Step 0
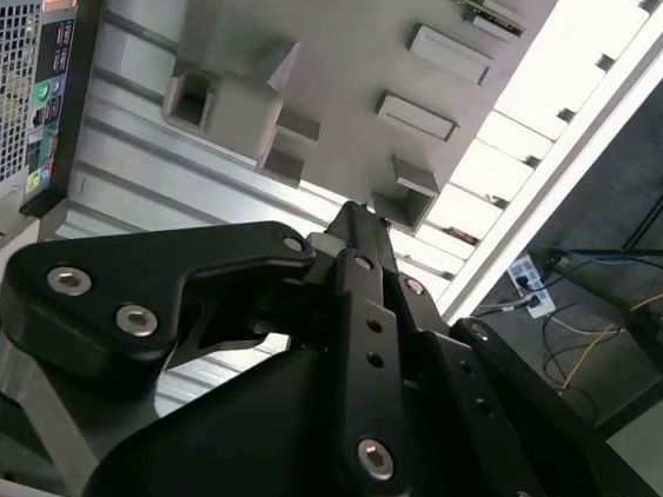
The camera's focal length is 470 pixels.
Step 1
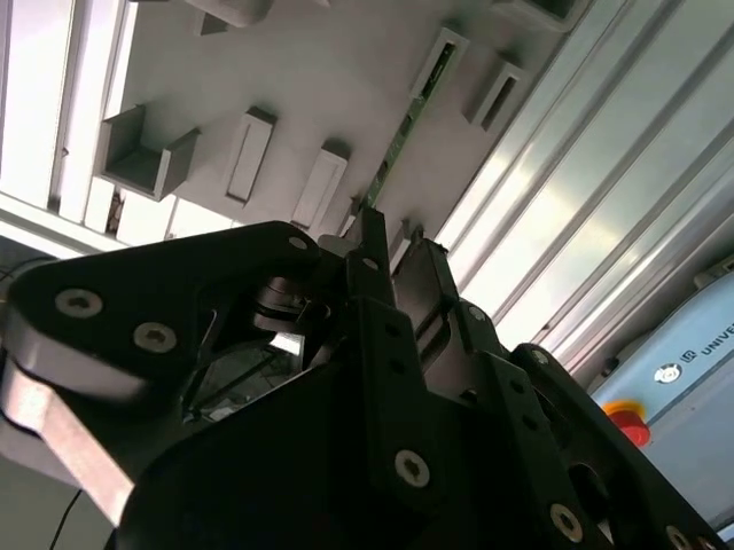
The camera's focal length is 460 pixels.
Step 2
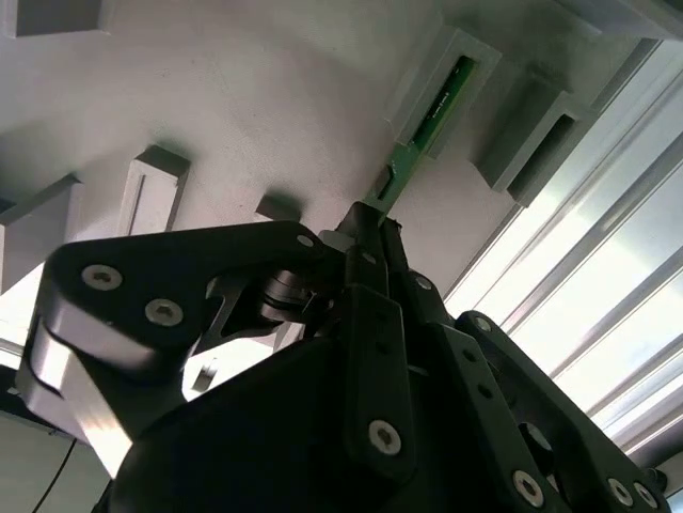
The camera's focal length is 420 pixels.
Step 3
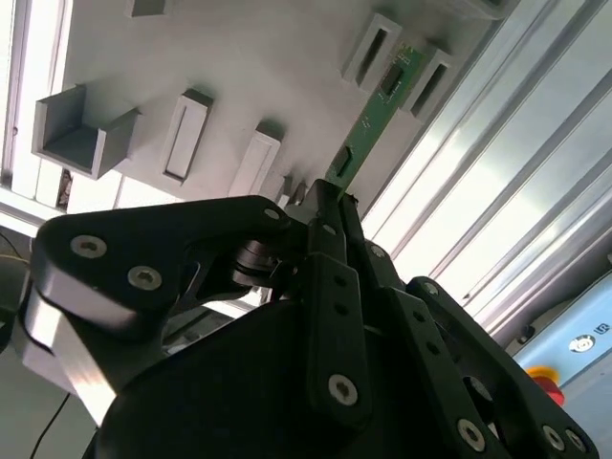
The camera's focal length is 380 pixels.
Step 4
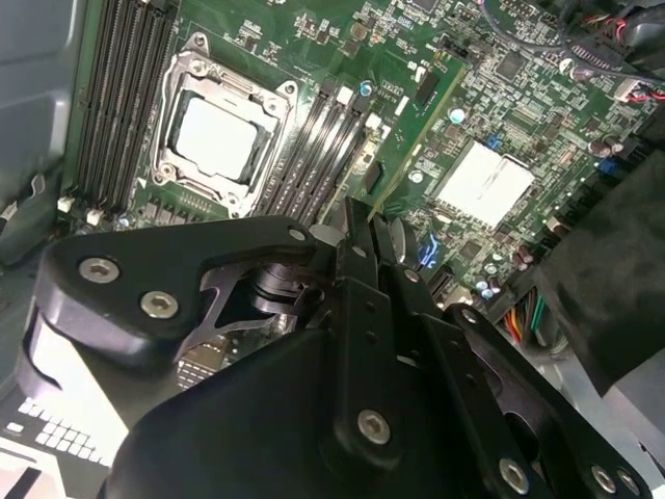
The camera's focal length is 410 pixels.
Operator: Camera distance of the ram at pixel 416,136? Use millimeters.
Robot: 247
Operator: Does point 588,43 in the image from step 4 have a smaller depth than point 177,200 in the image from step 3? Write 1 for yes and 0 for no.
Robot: 1
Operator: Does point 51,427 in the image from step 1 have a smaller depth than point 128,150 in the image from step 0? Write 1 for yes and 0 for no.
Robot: 1
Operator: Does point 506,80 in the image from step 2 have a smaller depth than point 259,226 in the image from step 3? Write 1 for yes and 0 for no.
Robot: 0
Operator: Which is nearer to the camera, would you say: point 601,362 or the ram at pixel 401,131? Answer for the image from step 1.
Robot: ram at pixel 401,131
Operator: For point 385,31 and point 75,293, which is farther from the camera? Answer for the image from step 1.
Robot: point 385,31
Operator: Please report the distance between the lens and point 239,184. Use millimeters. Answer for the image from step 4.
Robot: 266
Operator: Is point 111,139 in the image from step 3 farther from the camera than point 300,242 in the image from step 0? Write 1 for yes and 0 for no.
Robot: 1
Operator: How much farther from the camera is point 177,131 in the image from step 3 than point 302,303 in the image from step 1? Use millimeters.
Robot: 118
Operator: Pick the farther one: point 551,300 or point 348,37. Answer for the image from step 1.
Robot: point 551,300
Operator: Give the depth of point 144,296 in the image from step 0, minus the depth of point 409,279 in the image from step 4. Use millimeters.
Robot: -52
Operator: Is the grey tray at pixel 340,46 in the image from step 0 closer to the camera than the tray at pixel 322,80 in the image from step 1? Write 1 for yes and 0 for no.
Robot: 0
